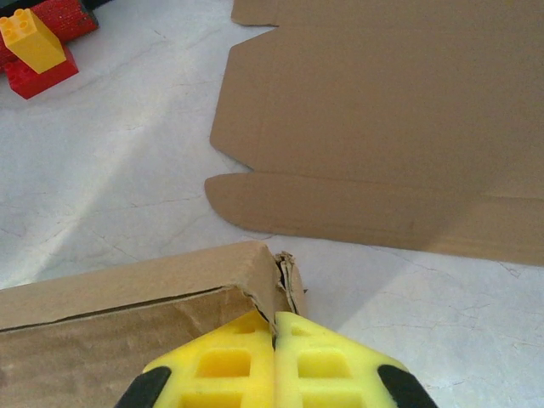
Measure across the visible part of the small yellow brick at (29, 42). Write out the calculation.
Actual size ~ 4.0 cm
Opposite edges: (16, 55), (46, 26)
Size in the image = sqrt((46 - 16)**2 + (55 - 26)**2) = 42 px
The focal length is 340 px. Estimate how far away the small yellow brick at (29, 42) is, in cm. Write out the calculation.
Distance = focal length * actual size / size in the image = 340 * 4.0 / 42 = 32.4 cm
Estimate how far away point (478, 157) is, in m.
0.272
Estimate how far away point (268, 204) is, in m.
0.282
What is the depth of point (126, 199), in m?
0.305
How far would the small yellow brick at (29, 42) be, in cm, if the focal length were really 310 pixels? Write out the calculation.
Distance = focal length * actual size / size in the image = 310 * 4.0 / 42 = 29.5 cm
